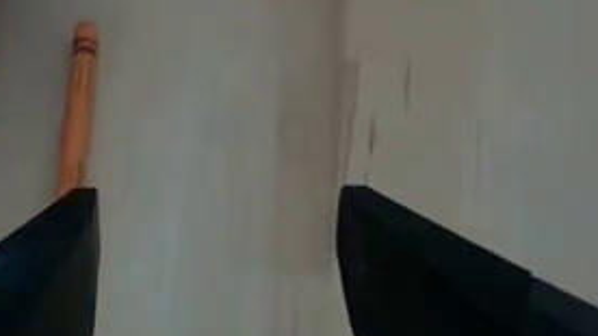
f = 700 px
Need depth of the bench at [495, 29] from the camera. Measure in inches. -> Maybe 9.8 in.
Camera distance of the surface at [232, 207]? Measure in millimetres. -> Estimated at 218 mm.
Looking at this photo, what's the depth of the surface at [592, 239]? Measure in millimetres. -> It's roughly 224 mm from the lens.
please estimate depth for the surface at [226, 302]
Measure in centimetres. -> 20.8 cm or so.
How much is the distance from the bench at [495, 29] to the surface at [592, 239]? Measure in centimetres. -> ~7.3 cm
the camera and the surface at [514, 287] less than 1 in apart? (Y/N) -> N
